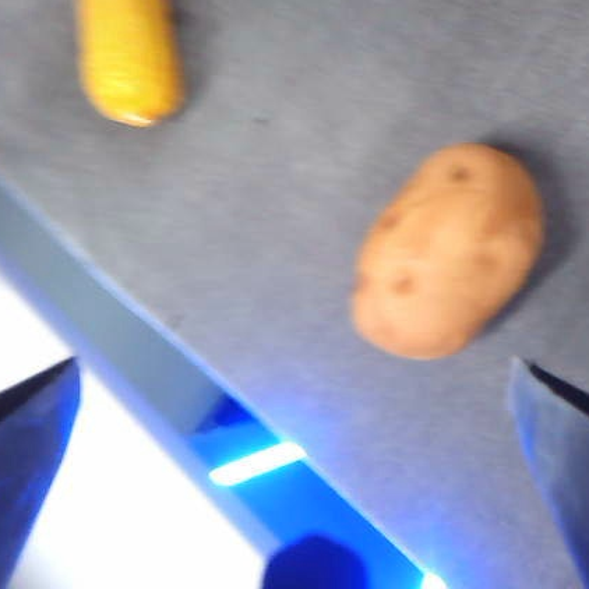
[INFO] TCP correction for the yellow corn cob at pixel x=130, y=69: 89mm to the left, 43mm up
[INFO] the potato at pixel x=452, y=247 forward separation from the gripper tips along the gripper's pointing direction: 104mm
[INFO] L/R offset from the jaws to the potato at pixel x=452, y=247: 55mm to the right
